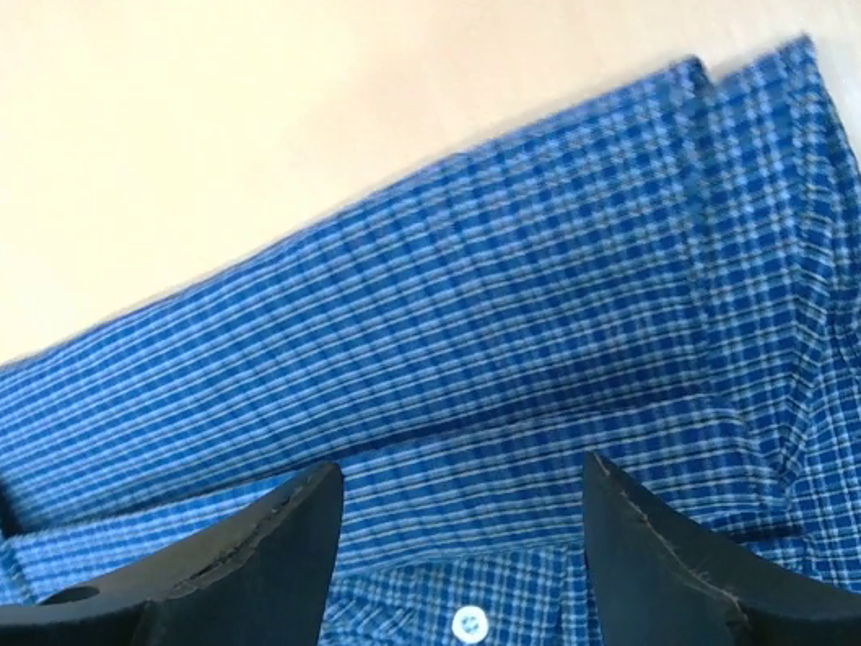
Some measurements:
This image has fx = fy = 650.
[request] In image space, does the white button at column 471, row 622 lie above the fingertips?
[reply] No.
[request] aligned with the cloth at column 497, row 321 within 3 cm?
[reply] yes
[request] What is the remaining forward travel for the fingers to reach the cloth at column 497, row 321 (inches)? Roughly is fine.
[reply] I'd say 2 in.
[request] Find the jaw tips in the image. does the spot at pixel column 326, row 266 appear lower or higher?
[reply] The spot at pixel column 326, row 266 is higher in the image.
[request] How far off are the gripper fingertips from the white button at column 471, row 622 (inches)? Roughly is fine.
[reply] The gap is 4 in.
